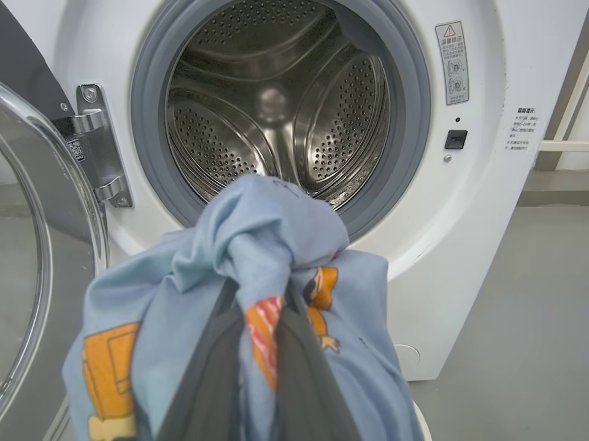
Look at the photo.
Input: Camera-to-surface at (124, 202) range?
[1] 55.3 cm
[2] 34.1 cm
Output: 2
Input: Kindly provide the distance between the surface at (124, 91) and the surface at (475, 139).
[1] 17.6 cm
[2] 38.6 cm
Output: 2
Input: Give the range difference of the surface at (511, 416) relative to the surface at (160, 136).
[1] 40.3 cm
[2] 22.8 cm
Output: 2
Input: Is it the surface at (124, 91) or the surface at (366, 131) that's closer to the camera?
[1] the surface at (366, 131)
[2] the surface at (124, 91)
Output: 2
